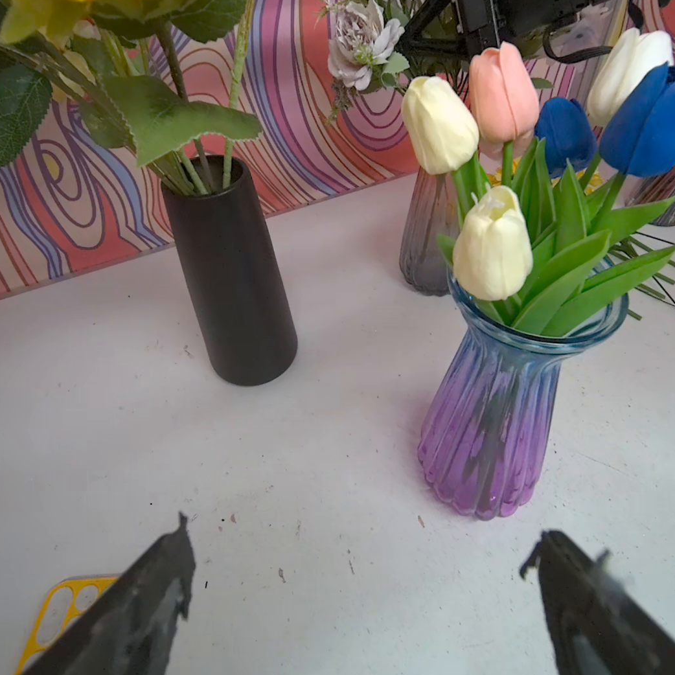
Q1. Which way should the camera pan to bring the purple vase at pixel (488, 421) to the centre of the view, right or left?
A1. Right.

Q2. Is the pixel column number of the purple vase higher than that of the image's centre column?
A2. Yes.

